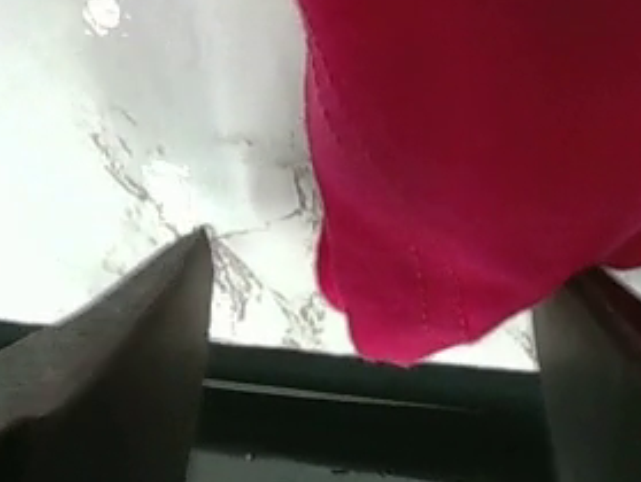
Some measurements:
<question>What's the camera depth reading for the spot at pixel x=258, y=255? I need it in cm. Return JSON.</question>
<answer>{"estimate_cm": 17.3}</answer>
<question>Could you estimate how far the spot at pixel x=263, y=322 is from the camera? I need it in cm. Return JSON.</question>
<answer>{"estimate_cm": 18.5}</answer>
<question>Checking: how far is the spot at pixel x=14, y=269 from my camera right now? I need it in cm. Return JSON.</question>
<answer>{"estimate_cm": 20.1}</answer>
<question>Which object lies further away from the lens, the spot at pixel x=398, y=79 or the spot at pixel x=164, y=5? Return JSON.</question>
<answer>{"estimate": "spot at pixel x=164, y=5"}</answer>
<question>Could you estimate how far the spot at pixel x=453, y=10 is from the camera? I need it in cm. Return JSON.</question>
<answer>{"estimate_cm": 9.8}</answer>
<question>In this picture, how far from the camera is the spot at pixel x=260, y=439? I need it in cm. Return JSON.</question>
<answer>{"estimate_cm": 21.6}</answer>
